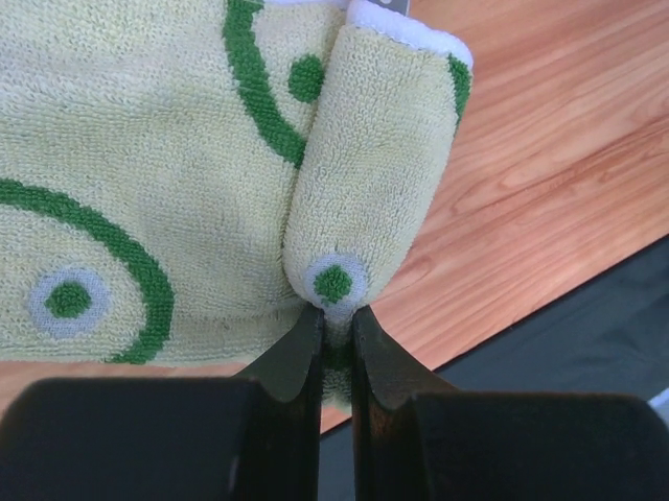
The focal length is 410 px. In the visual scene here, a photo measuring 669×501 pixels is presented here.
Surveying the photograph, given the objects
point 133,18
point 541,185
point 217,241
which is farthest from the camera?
point 541,185

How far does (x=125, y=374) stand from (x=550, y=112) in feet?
0.655

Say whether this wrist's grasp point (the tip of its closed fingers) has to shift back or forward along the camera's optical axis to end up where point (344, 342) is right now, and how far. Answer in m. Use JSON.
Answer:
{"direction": "back", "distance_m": 0.021}

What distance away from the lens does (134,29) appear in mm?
104

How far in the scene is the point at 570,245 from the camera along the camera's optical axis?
202mm

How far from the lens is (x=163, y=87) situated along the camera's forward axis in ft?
0.358

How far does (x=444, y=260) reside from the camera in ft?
0.585

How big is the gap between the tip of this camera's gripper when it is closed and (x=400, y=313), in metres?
0.041

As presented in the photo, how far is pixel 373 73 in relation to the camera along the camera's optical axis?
11.0 cm

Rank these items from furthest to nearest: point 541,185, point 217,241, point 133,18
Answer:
point 541,185
point 217,241
point 133,18

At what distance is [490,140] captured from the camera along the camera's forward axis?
16.6 cm

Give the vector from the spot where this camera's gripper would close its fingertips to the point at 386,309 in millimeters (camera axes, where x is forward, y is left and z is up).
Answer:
(27, -20, -4)

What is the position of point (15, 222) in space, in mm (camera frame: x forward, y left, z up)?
(108, 88, 8)

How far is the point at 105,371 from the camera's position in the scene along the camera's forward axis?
0.145 metres

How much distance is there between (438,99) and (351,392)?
0.299 ft

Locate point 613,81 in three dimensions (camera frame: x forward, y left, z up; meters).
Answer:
(0.177, -0.120, 0.076)

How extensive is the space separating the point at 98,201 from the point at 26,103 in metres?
0.028

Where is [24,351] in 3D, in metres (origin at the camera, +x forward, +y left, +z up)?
(0.116, 0.091, -0.028)

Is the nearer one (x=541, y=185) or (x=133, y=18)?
(x=133, y=18)

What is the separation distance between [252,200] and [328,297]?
0.037 metres

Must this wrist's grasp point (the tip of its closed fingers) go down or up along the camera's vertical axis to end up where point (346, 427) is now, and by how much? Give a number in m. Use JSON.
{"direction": "down", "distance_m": 0.061}

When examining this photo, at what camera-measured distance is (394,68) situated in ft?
0.362

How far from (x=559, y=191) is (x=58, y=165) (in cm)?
19.5

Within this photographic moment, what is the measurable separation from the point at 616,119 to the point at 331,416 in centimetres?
18.9

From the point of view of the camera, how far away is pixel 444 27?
14.4 centimetres

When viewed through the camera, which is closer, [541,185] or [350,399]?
[350,399]

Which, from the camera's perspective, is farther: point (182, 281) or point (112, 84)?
point (182, 281)
